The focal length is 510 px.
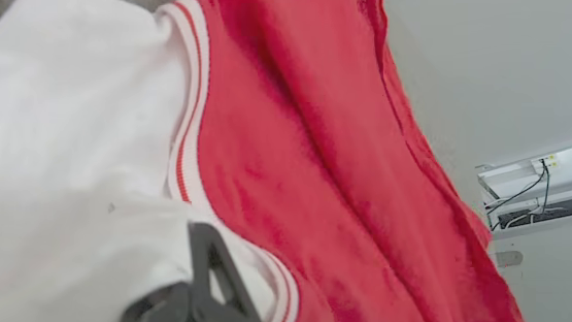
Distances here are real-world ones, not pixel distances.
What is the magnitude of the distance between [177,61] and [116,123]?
0.113 feet

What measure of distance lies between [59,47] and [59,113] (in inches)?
0.71

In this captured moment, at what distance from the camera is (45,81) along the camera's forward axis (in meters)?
0.12

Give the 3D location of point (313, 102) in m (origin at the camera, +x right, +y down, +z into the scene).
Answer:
(0.011, -0.026, 0.230)

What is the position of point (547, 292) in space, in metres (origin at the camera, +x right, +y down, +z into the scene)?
(0.709, 0.363, 1.540)

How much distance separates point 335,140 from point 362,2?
0.15 metres

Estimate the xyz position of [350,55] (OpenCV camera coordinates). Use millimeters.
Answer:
(35, -59, 298)

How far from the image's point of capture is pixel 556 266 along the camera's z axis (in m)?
1.56

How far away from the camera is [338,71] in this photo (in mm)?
266

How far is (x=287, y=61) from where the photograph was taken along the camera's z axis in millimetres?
219

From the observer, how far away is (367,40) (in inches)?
13.40

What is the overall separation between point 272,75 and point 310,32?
0.121 ft

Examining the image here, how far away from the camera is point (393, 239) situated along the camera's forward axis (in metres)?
0.27

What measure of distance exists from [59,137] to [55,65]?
20 mm

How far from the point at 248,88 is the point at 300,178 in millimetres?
47

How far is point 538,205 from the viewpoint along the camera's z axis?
5.914 ft

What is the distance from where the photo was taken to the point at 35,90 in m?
0.12

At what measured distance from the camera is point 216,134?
185 mm
